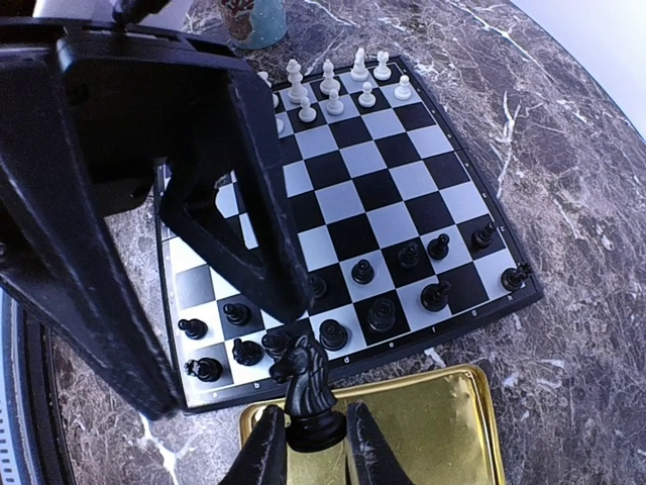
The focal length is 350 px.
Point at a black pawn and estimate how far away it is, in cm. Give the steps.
Location: (434, 297)
Edges: (431, 310), (437, 284)
Apparent size = √((437 − 431)² + (310 − 284)²) = 27 px
True size ≈ 1.8 cm
Depth = focal length × true size / apparent size = 350 × 1.8 / 27 = 23.3 cm
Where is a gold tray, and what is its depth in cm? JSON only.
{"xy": [434, 416], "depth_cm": 21.1}
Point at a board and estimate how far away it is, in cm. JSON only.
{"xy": [382, 177], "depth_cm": 27.2}
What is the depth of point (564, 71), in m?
0.329
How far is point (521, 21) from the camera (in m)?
0.374
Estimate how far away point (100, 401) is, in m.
0.238
